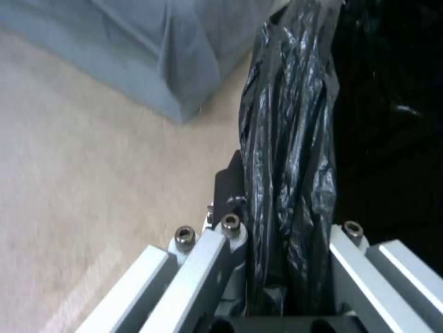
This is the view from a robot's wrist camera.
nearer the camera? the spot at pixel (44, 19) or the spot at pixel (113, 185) The spot at pixel (113, 185).
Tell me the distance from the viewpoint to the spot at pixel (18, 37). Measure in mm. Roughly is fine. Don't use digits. One thousand fifty-eight millimetres.
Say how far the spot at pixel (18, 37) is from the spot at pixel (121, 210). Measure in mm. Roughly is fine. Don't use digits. One thousand twenty-four millimetres.
